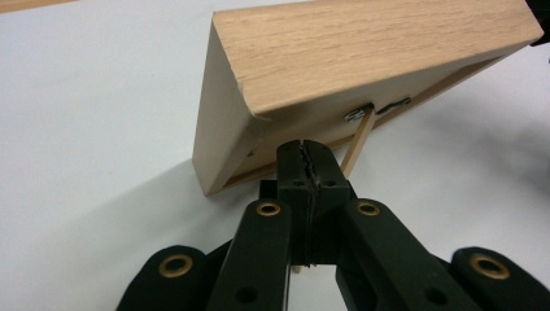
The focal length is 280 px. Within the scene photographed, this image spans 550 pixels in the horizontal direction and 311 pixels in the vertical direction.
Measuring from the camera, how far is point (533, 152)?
0.751ft

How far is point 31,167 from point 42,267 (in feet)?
0.211

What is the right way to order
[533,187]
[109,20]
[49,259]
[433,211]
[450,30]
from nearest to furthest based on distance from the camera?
[450,30] → [49,259] → [433,211] → [533,187] → [109,20]

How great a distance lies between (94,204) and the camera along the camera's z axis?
6.17 inches

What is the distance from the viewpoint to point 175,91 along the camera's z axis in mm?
220

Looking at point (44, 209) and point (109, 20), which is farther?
point (109, 20)

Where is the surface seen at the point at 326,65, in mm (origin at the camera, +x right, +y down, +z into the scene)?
(12, -22, 69)

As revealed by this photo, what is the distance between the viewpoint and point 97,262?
0.139 meters

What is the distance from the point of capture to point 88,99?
0.203 meters

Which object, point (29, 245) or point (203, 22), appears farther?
point (203, 22)

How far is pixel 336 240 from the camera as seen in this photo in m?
0.076

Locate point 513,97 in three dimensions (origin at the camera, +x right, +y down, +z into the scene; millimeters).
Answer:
(233, -57, 274)

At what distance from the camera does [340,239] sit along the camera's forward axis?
75 millimetres

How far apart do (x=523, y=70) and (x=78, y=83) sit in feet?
1.430

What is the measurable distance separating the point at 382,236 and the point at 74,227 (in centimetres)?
15.7

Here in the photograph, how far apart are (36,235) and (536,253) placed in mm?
285

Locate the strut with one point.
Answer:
(359, 139)

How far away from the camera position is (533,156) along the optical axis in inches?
8.90
